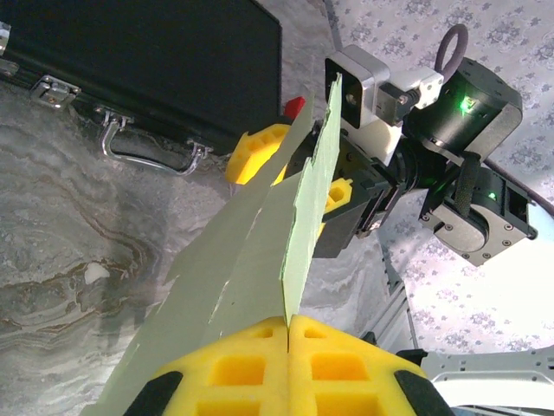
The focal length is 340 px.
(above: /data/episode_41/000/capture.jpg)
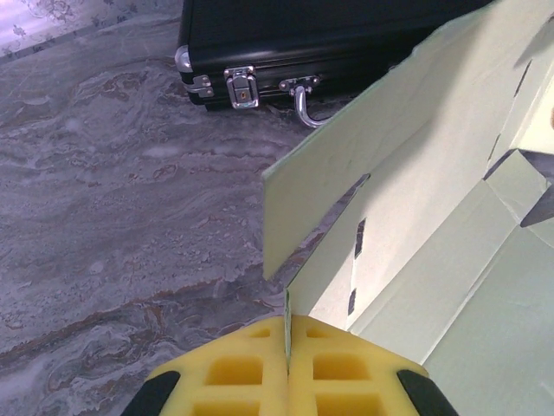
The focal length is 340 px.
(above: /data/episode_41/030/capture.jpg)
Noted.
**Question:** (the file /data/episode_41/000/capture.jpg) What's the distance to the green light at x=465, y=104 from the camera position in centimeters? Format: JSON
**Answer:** {"answer_cm": 24.6}

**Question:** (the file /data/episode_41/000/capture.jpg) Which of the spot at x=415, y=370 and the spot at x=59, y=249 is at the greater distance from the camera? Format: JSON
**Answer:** {"answer": "spot at x=59, y=249"}

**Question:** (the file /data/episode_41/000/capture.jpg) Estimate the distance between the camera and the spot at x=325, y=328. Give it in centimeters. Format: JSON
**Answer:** {"answer_cm": 8.1}

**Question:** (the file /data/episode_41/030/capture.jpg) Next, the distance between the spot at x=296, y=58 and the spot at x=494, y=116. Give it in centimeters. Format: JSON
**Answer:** {"answer_cm": 15.6}

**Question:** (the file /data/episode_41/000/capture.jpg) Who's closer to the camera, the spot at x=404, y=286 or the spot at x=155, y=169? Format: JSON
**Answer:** {"answer": "spot at x=155, y=169"}

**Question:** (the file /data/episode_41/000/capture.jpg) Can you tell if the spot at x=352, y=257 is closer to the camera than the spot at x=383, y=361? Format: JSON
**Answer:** {"answer": false}

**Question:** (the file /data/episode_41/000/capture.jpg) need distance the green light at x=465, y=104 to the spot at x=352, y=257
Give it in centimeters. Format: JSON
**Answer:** {"answer_cm": 45.8}

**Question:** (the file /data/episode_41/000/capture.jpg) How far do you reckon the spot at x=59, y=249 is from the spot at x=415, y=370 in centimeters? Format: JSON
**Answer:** {"answer_cm": 31.1}

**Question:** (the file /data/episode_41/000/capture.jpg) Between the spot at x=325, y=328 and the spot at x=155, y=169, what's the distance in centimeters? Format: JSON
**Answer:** {"answer_cm": 32.8}

